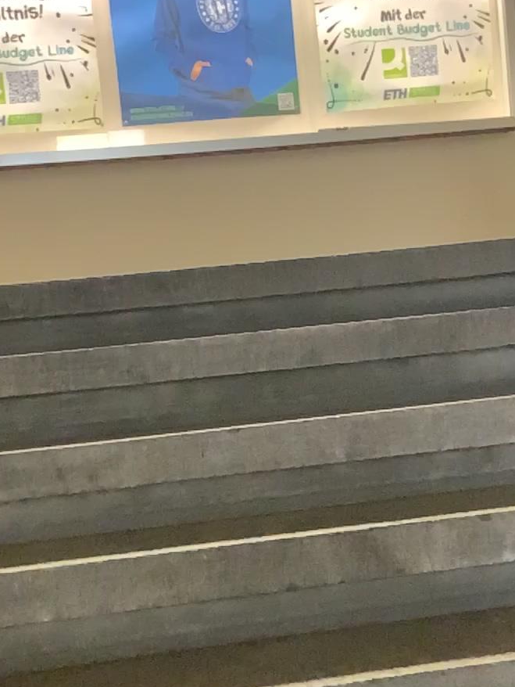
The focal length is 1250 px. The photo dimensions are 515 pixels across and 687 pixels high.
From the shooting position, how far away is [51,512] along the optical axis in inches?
83.7

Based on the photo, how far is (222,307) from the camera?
2.74m

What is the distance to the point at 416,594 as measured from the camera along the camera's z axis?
6.43ft

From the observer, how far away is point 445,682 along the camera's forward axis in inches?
65.7

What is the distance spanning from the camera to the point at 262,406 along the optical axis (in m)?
2.41

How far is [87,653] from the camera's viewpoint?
6.13 ft

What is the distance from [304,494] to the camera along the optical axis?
219 centimetres

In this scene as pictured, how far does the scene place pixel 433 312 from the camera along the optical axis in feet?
8.78

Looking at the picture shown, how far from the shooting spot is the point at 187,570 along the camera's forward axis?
6.27 ft
